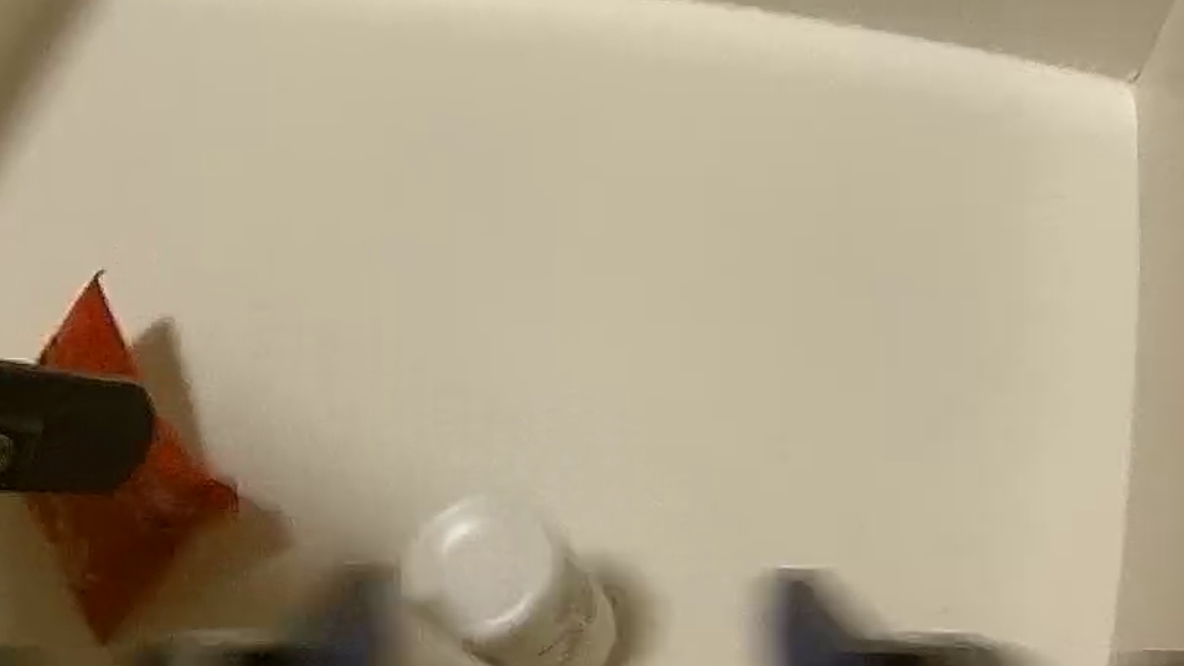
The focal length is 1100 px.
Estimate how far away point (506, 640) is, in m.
0.171
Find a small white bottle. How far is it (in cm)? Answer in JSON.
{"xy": [486, 568], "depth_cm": 16.9}
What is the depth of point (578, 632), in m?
0.192
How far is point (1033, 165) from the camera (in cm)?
26.1
